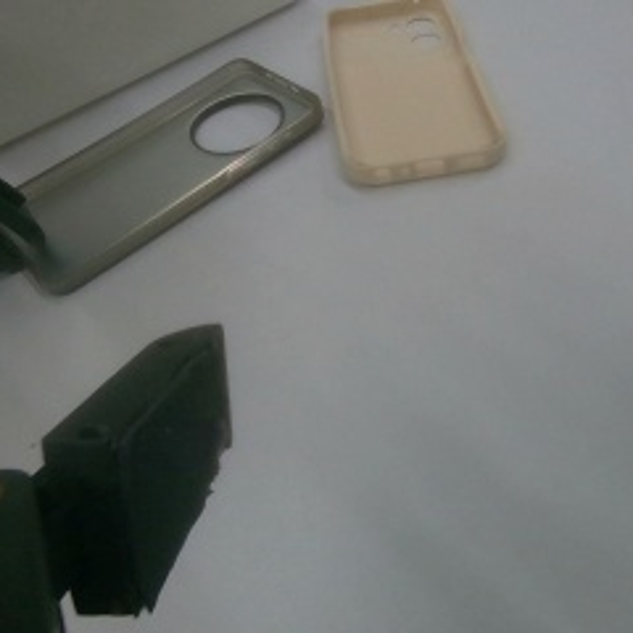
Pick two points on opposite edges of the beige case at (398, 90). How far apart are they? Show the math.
Actual span ≈ 8.2 cm
Opposite edges: (334, 100), (478, 78)
Span in the image = √((478 - 334)² + (100 - 78)²) = 146 px
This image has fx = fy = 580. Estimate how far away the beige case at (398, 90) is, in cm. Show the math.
Depth = focal length · actual span / span in the image = 580 · 8.2 / 146 = 32.6 cm
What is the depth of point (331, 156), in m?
0.296
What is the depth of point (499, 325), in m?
0.224
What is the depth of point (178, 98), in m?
0.338
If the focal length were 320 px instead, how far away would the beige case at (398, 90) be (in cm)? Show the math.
Depth = focal length · actual span / span in the image = 320 · 8.2 / 146 = 18.0 cm
